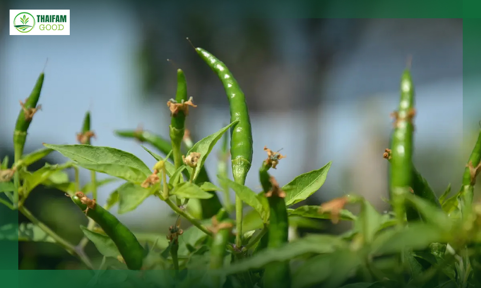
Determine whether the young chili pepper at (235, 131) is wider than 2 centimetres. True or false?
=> False
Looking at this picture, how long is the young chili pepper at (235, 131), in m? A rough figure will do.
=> 0.07 metres
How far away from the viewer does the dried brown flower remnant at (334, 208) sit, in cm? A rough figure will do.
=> 18 centimetres
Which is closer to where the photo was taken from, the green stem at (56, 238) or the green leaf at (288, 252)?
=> The green leaf
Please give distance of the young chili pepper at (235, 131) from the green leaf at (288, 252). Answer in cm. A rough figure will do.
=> 6 centimetres
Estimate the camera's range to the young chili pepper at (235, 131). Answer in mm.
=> 227 millimetres
